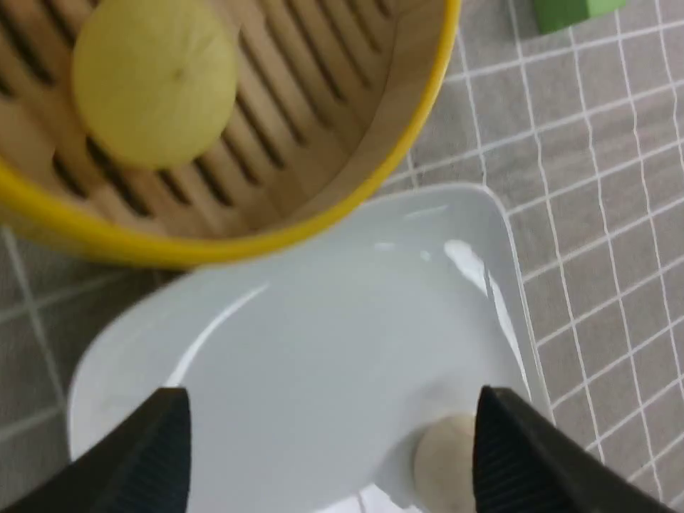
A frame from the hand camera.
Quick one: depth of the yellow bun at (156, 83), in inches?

8.5 in.

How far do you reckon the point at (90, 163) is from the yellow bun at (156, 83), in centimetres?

3.6 cm.

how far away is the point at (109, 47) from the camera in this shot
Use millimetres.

212 mm.

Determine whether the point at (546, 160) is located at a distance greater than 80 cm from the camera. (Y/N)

N.

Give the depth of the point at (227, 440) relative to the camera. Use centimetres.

26.6 cm.

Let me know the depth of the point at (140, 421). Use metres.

0.098 m.

